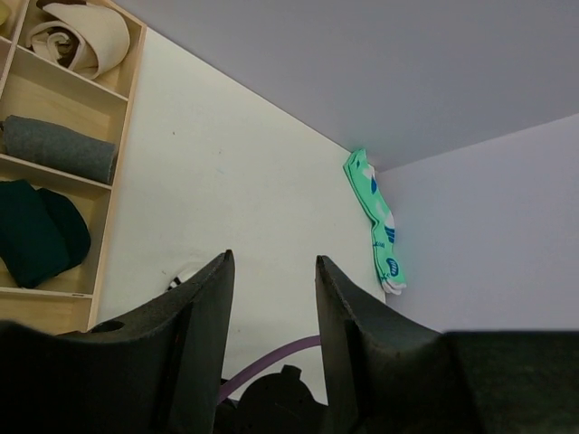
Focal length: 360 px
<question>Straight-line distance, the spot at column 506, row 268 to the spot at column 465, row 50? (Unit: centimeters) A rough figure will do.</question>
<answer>about 47 cm</answer>
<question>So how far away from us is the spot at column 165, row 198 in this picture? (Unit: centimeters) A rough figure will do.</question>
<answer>about 46 cm</answer>
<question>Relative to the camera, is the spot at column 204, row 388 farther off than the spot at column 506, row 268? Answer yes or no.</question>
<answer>no</answer>
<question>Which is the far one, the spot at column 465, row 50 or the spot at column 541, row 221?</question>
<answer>the spot at column 541, row 221</answer>
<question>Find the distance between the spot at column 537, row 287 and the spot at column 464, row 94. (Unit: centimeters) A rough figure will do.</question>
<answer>about 41 cm</answer>
